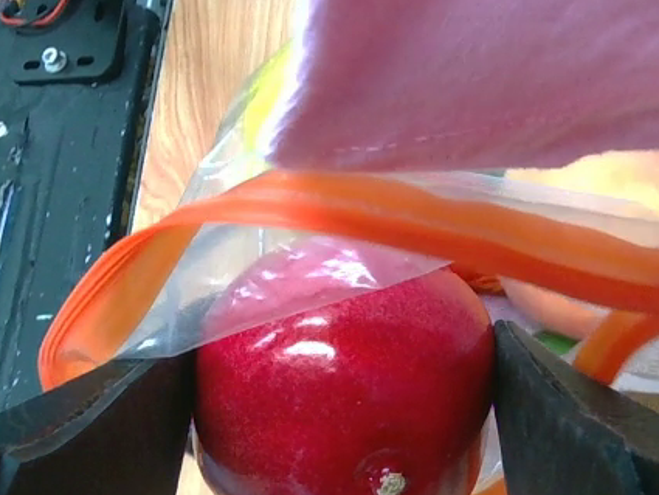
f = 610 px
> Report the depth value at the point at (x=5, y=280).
approx. 33.3 cm
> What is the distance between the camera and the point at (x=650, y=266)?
approx. 9.0 cm
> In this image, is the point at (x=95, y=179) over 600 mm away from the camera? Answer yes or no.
no
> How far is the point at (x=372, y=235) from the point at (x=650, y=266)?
approx. 4.3 cm
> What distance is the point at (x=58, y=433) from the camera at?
approx. 8.3 cm
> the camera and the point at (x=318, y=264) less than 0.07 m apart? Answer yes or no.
no
